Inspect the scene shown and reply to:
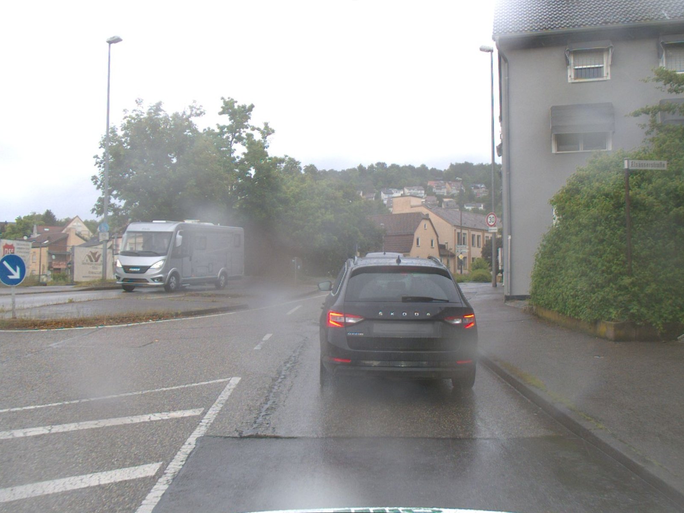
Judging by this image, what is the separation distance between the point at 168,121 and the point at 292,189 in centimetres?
1696

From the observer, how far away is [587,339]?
11249mm

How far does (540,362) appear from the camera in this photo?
29.9 ft

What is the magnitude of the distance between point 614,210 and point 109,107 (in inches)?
901

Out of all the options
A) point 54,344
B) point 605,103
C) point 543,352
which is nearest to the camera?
point 543,352

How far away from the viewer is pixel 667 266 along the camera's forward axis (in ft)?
38.1

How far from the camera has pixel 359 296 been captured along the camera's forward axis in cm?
676

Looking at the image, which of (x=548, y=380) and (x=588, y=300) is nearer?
(x=548, y=380)

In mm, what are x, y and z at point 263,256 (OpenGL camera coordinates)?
(-4941, 8, -43516)

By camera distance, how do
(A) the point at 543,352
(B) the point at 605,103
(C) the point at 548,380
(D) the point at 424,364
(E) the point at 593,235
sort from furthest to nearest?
(B) the point at 605,103 > (E) the point at 593,235 > (A) the point at 543,352 > (C) the point at 548,380 > (D) the point at 424,364

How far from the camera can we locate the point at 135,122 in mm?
31934

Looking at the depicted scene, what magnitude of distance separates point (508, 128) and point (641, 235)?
9498mm

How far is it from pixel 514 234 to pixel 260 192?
2333cm

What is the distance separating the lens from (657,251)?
38.0 ft

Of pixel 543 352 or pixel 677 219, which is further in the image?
pixel 677 219

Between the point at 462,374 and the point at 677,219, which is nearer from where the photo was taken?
the point at 462,374

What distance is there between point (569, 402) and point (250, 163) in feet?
126

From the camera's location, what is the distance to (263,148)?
43.4 metres

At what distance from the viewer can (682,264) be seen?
11.7 meters

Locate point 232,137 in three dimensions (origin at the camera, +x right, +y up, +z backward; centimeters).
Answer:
(-669, 693, -4232)

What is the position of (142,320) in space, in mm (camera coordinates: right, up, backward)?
(-4191, -1282, -14539)

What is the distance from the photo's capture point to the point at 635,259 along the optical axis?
1121cm

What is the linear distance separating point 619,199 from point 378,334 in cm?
717
